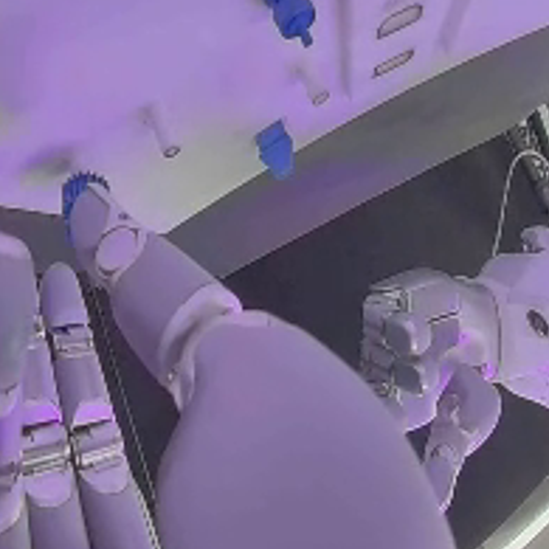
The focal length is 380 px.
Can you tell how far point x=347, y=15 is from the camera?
14.8 centimetres

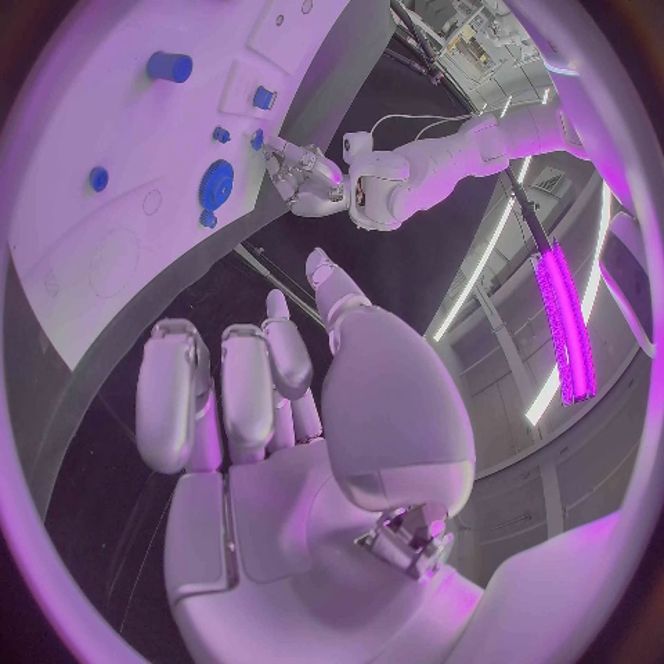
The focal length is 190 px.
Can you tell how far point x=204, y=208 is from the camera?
20.0 centimetres

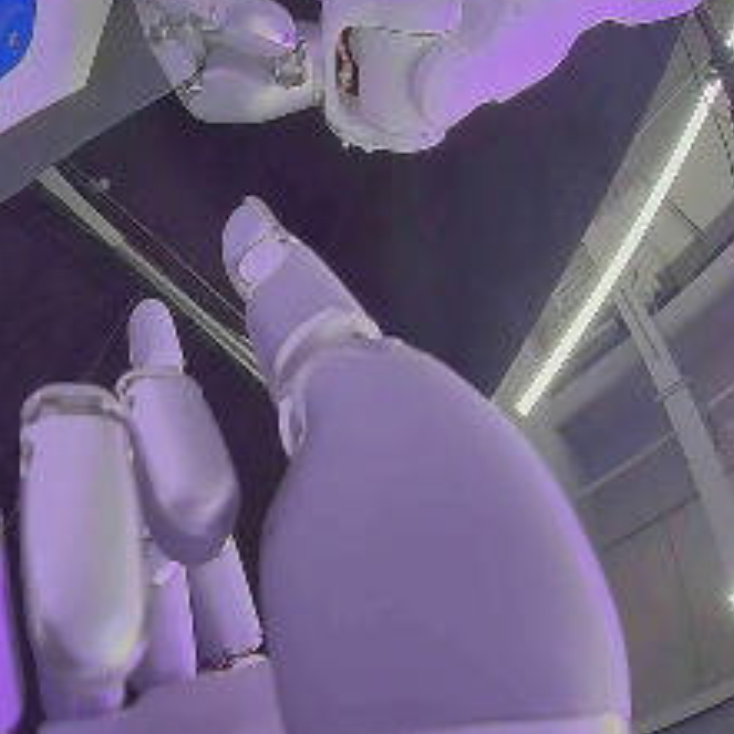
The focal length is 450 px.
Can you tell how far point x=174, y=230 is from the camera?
106.7 centimetres

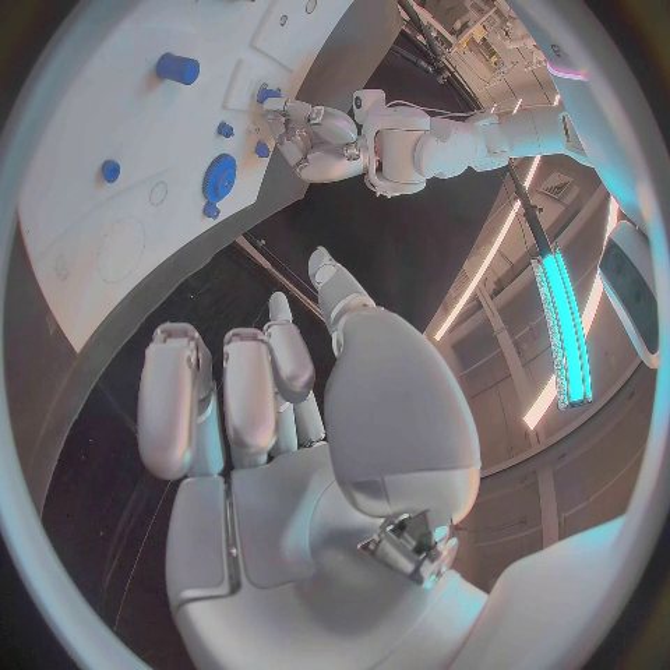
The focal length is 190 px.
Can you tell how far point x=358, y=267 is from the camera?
115.1 centimetres

